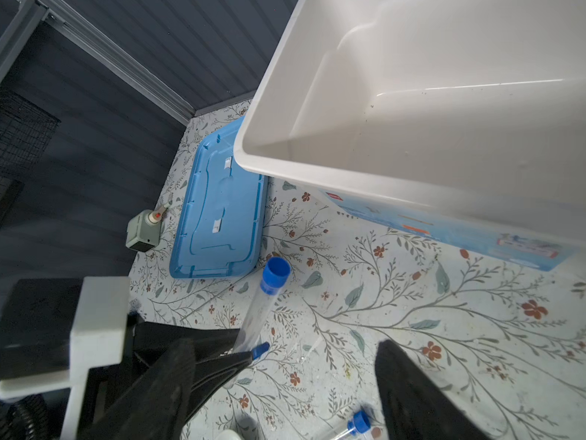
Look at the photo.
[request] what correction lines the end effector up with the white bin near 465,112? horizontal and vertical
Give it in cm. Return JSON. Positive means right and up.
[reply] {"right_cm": 21.9, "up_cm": 5.2}
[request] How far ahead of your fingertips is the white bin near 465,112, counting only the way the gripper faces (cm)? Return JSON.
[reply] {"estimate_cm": 25.1}
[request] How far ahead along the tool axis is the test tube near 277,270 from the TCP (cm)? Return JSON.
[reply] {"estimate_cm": 5.7}
